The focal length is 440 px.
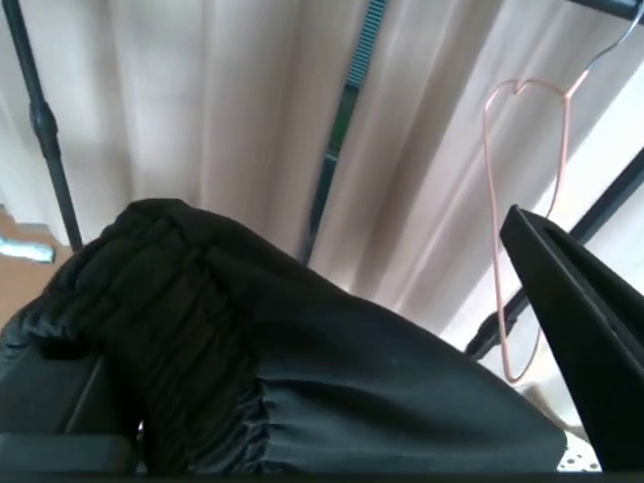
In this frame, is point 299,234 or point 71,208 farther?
point 299,234

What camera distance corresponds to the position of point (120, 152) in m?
1.012

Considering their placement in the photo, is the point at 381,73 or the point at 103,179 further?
the point at 103,179

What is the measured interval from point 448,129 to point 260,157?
373mm

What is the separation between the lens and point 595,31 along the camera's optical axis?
0.538 metres

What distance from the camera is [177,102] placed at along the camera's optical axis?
0.836 meters

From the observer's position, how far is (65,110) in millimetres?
950

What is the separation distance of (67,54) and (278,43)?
46.8 centimetres

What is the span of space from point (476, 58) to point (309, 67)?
0.853 feet

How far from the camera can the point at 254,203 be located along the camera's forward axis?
971mm

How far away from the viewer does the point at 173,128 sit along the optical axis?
2.894 feet

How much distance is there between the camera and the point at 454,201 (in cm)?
80.8

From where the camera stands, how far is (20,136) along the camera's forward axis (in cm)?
106.3

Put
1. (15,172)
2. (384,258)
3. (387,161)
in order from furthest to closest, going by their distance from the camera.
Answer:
(15,172), (384,258), (387,161)

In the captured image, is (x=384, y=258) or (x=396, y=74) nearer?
(x=396, y=74)

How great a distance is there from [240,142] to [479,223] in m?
0.479

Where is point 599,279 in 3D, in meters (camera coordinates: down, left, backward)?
(0.009, -0.066, -0.104)

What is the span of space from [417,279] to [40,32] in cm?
91.9

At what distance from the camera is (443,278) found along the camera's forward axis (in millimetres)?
910

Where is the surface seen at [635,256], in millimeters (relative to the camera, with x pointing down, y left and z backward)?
(25, -499, -692)

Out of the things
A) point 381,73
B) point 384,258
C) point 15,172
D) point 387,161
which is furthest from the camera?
point 15,172

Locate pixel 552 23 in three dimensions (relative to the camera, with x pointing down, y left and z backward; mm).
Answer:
(-278, -293, -552)

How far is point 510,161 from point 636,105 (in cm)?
18.1
